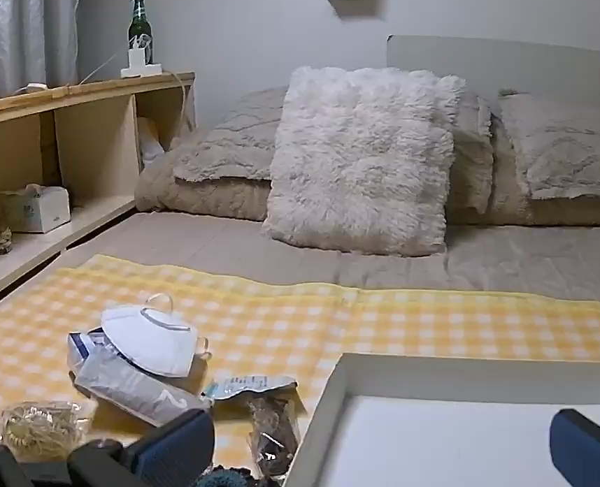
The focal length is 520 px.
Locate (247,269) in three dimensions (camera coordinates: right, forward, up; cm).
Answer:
(-9.1, 89.1, -4.3)

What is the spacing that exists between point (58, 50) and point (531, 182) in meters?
1.278

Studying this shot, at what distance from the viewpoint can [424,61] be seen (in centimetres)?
131.4

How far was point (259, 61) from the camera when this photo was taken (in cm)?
141.4

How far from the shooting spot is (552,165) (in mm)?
984

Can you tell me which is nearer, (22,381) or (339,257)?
(22,381)

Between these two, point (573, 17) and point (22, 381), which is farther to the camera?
point (573, 17)

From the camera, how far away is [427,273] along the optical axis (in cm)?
82.7

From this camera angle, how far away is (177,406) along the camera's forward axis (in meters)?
0.487

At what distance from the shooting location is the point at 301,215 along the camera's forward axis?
977 mm

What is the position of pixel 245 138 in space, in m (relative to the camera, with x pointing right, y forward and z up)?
(-0.123, 1.130, 0.230)

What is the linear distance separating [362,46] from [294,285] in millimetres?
821

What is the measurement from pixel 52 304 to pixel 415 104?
0.712 m

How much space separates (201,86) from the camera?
4.844 ft

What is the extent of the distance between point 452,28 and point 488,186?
1.710 ft

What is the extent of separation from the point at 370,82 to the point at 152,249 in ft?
1.721

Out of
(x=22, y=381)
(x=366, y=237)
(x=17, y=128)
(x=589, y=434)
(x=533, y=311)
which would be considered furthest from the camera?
(x=17, y=128)

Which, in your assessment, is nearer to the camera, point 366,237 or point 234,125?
point 366,237

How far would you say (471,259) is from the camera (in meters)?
0.874

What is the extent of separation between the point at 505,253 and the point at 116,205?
83.9 centimetres

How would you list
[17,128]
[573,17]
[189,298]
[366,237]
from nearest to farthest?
[189,298] → [366,237] → [17,128] → [573,17]

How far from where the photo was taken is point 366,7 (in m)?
1.300

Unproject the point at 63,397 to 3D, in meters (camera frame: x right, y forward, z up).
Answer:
(-0.271, 0.525, -0.164)
